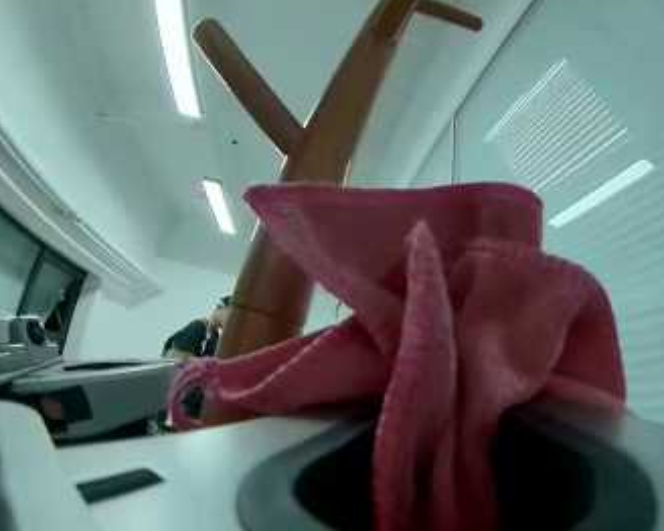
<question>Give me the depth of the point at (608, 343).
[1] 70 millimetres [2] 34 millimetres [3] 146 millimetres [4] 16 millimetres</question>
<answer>1</answer>
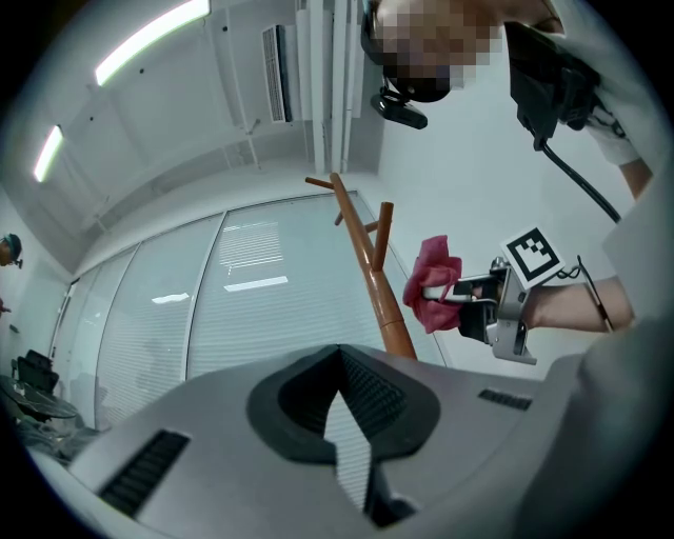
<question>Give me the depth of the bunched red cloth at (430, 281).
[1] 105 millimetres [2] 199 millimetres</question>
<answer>2</answer>
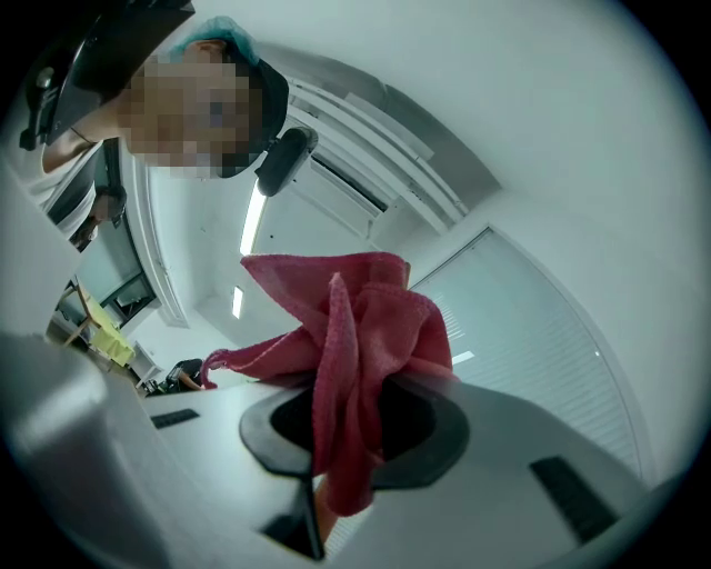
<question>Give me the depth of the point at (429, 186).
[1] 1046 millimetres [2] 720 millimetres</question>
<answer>1</answer>
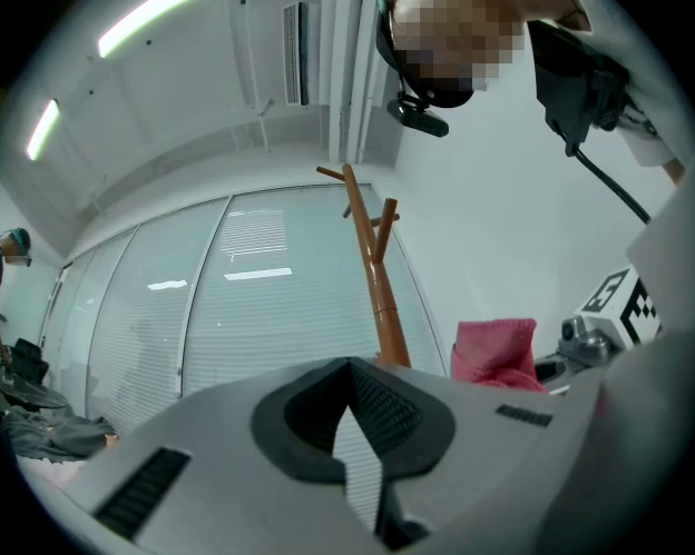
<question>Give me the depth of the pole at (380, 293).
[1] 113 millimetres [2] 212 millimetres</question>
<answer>2</answer>
